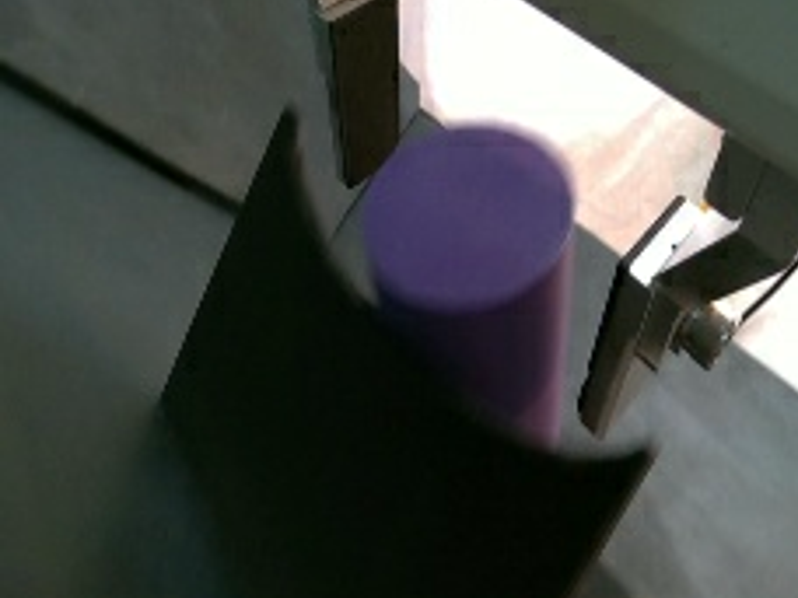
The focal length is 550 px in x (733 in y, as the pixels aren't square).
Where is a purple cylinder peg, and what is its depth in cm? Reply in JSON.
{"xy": [467, 232], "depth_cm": 12.1}
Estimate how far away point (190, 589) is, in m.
0.118
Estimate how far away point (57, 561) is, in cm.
10.2
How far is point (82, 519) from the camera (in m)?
0.113
